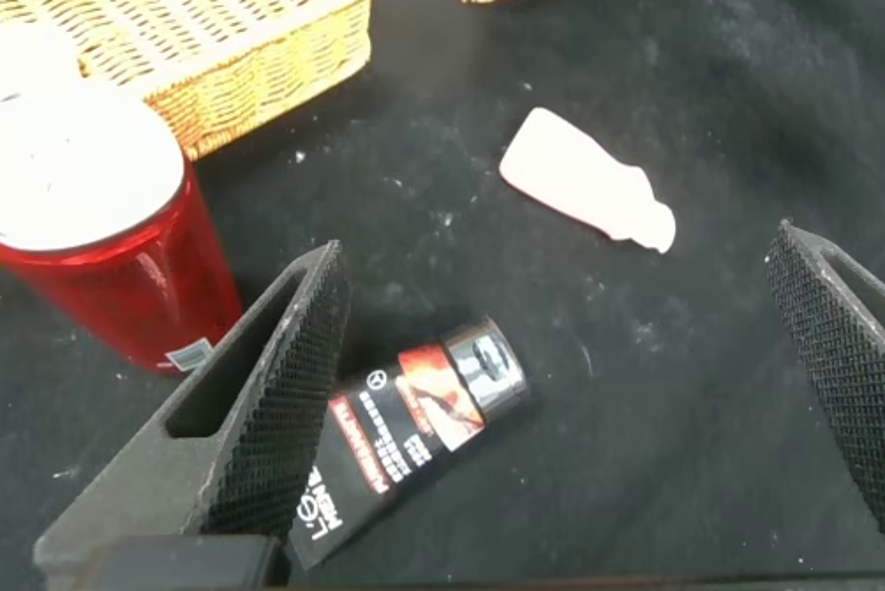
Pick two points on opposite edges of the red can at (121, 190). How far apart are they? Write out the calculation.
True size ≈ 5.9 cm
Endpoints: (44, 294), (168, 129)
Size in the image = √((168 - 44)² + (294 - 129)²) = 206 px
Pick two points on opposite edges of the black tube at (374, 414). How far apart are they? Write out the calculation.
True size ≈ 5.1 cm
Endpoints: (348, 381), (417, 468)
Size in the image = √((417 - 348)² + (468 - 381)²) = 111 px
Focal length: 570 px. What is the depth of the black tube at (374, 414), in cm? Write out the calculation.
Depth = focal length × true size / size in the image = 570 × 5.1 / 111 = 26.2 cm
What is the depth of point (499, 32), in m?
0.406
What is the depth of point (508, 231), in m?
0.348
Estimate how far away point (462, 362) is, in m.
0.262
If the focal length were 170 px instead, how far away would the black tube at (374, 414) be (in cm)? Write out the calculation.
Depth = focal length × true size / size in the image = 170 × 5.1 / 111 = 7.8 cm
